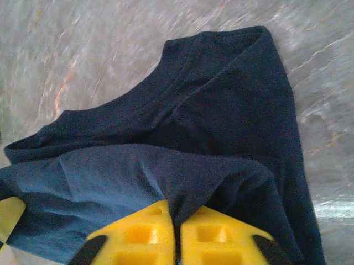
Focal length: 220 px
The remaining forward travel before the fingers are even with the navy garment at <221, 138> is 9 centimeters.
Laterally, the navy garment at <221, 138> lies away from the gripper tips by 3 centimeters right.
